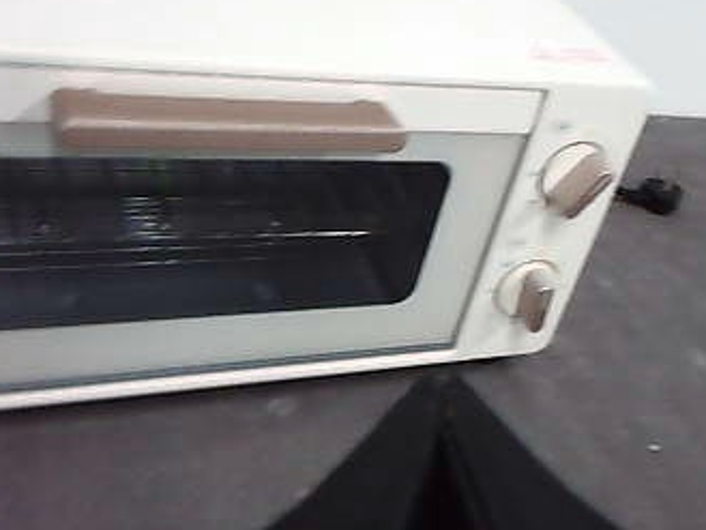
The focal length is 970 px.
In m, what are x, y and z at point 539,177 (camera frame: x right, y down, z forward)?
(0.092, -0.044, 0.475)

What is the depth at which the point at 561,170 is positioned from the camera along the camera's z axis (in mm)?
473

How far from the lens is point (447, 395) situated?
12.2 centimetres

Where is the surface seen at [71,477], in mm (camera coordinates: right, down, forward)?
(-128, 97, 468)

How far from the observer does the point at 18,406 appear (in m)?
0.45

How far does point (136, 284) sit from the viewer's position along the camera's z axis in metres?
0.45

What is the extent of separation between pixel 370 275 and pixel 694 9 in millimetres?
565

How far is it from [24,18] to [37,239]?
0.09 meters

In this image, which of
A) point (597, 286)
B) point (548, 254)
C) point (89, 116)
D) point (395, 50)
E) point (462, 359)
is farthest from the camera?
point (597, 286)

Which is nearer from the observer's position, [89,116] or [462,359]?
[89,116]

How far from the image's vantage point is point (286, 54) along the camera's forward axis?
1.301ft

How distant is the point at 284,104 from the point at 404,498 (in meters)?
0.31

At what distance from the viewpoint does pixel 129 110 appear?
36.1cm

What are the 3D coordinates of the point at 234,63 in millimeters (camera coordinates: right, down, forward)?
(-46, -79, 383)

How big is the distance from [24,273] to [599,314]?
0.38m

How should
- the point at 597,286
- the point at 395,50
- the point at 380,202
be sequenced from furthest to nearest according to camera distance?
the point at 597,286, the point at 380,202, the point at 395,50

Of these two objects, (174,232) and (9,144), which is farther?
(174,232)

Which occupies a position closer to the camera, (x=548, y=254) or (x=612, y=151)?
(x=612, y=151)

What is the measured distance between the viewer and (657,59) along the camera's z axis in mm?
914

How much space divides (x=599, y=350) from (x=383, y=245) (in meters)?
0.22

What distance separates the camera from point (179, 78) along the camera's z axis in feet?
1.24

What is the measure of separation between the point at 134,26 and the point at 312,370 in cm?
20.3

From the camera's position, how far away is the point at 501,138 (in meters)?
0.45
